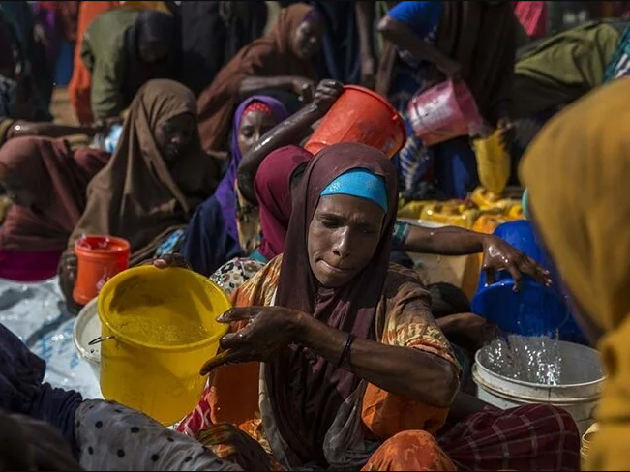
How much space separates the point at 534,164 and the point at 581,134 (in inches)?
3.7

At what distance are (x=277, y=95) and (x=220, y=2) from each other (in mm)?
1829

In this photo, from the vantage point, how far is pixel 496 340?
117 inches

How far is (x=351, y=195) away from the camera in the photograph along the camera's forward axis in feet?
6.71

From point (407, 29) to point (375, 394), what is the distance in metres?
3.15

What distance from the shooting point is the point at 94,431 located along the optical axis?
1636mm

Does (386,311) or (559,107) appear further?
(559,107)

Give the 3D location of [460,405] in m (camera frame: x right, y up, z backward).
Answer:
(0.42, -0.49, -2.31)

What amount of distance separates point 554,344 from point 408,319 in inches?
43.3

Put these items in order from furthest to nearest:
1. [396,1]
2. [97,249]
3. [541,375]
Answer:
[396,1]
[97,249]
[541,375]

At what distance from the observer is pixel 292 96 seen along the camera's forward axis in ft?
18.3

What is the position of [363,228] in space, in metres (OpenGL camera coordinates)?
(0.12, 0.02, -2.03)

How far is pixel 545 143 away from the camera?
1.13 metres

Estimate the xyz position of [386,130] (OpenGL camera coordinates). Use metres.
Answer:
(0.29, 0.43, -3.22)

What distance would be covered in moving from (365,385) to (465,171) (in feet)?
9.82

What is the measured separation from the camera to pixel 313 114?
10.8 ft

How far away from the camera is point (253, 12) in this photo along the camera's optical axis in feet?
23.1

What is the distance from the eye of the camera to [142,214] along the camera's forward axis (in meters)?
4.38

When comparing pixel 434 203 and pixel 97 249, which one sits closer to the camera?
pixel 97 249

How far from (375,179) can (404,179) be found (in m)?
2.88

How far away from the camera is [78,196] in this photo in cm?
475

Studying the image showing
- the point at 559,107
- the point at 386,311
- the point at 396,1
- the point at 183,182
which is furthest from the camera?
the point at 396,1

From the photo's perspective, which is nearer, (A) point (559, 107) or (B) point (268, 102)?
(B) point (268, 102)
